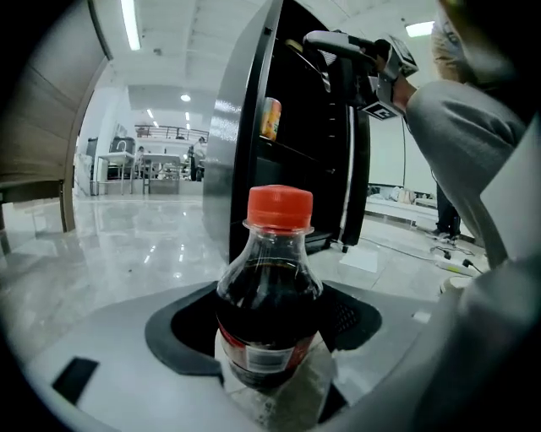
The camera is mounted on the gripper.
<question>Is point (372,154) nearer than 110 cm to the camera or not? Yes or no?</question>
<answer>No.</answer>
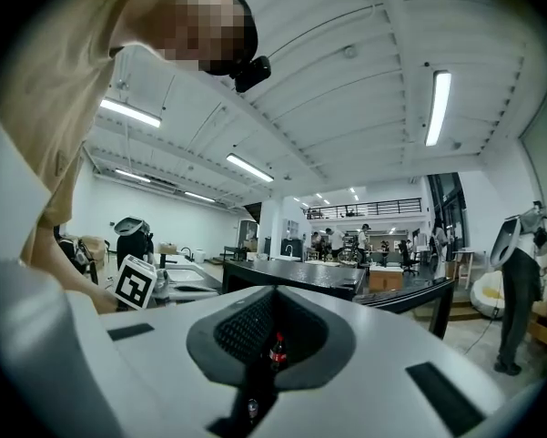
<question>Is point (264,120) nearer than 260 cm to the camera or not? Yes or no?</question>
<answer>Yes.</answer>
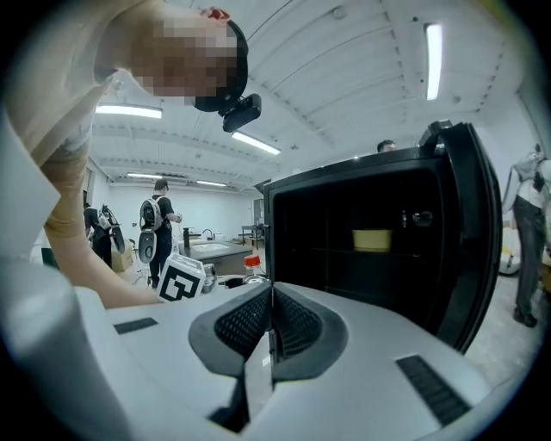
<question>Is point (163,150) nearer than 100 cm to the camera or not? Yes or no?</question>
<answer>No.</answer>
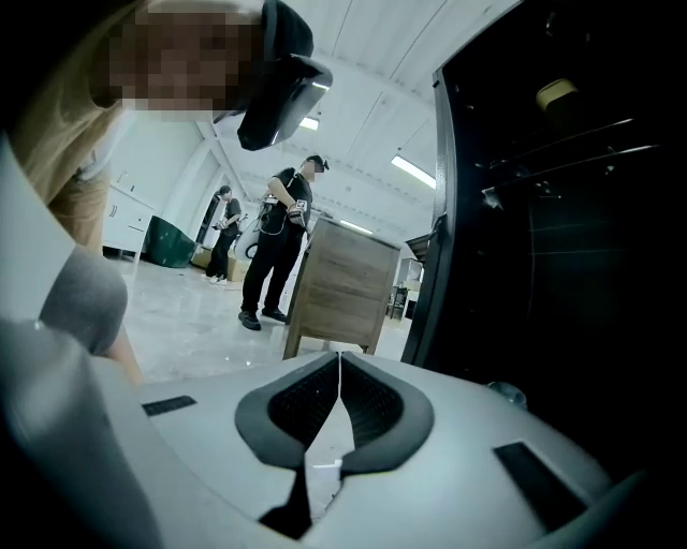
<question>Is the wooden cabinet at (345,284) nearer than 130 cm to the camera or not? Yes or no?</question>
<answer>Yes.</answer>
